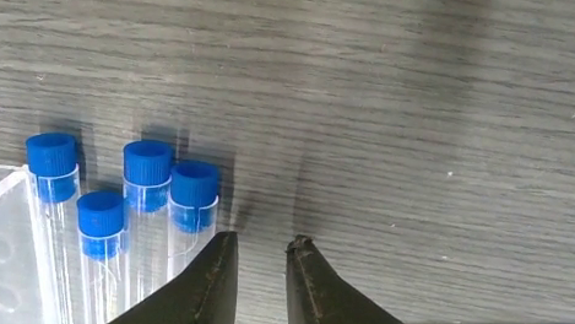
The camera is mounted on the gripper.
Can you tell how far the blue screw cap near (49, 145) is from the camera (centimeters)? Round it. approximately 14 centimeters
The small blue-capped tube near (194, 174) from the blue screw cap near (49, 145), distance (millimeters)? approximately 40 millimeters
